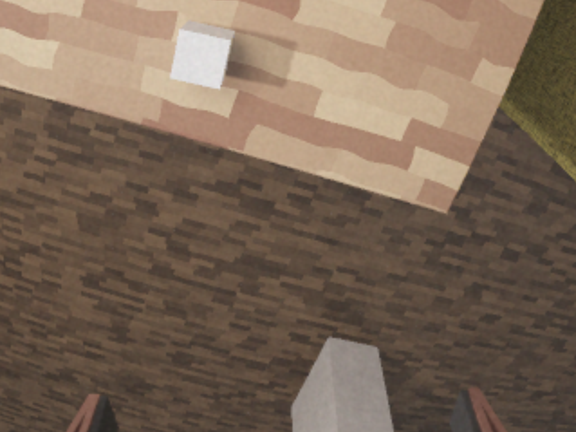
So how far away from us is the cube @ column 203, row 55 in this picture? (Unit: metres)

Somewhere near 0.323 m.

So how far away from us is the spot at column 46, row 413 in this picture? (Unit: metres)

Somewhere near 1.794 m.

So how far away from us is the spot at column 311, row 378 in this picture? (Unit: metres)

Somewhere near 1.616 m.

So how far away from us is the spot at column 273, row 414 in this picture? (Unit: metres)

Somewhere near 1.766 m.

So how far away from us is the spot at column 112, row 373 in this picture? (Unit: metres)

Somewhere near 1.666 m.

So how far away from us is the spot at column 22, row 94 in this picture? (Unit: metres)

Somewhere near 1.185 m.

